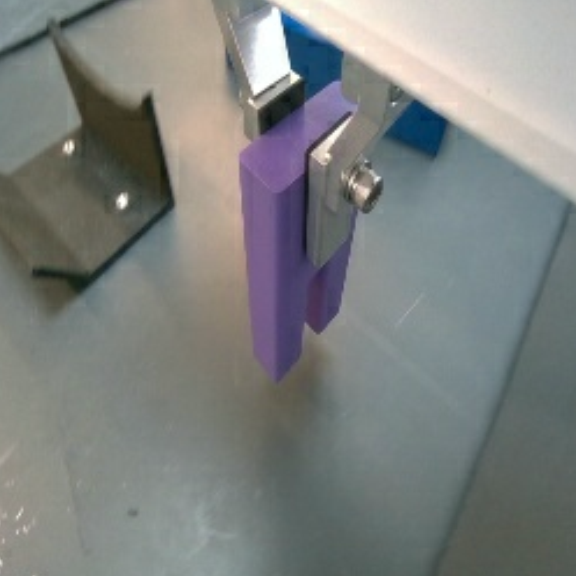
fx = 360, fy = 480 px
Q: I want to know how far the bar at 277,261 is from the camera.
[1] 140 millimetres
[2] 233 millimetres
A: 1
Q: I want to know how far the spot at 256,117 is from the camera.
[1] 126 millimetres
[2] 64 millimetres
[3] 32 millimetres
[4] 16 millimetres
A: 1
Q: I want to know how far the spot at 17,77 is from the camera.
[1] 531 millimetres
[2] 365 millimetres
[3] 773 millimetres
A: 2
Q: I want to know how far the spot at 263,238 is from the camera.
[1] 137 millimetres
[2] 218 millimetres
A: 1
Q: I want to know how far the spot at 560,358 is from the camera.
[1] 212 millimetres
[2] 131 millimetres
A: 1
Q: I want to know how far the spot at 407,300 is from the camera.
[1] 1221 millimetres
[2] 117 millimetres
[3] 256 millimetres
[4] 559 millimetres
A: 3
